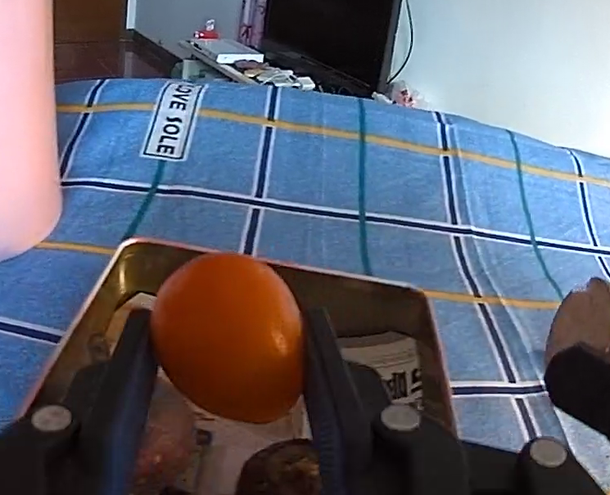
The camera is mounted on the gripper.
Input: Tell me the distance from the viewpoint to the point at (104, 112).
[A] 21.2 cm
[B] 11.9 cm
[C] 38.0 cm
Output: [C] 38.0 cm
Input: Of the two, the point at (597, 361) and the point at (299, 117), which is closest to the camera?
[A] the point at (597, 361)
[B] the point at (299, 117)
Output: [A] the point at (597, 361)
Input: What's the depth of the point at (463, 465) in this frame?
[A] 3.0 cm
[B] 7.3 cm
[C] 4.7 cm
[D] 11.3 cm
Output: [B] 7.3 cm
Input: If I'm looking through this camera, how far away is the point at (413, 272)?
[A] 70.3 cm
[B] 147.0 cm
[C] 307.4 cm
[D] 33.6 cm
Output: [D] 33.6 cm
